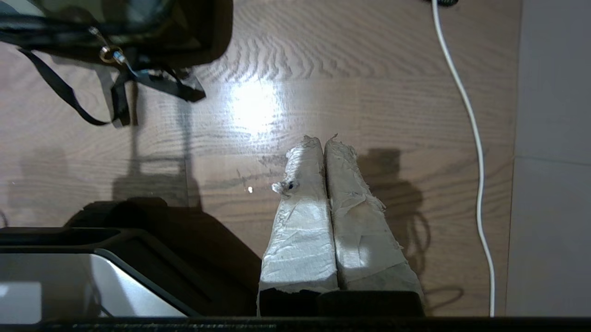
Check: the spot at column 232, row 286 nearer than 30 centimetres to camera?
No.
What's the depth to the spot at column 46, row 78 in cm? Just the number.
42.5
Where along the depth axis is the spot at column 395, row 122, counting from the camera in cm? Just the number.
53.6
